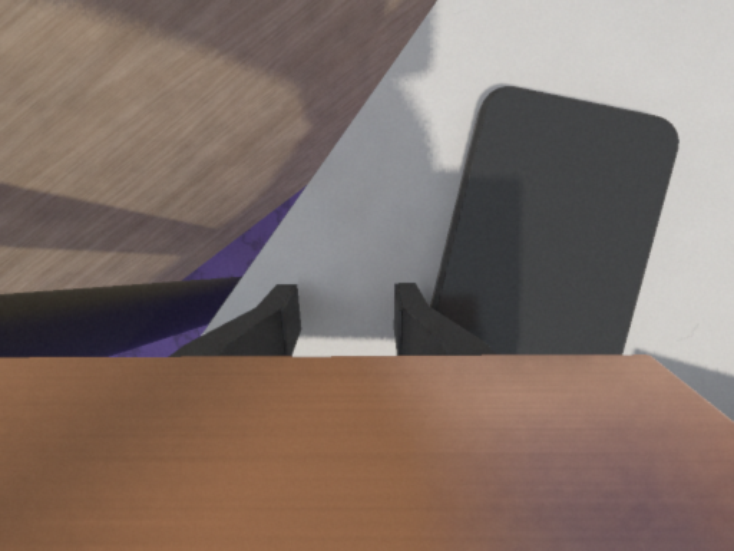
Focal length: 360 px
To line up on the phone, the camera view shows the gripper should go up.
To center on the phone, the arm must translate right.
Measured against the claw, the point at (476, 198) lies right.
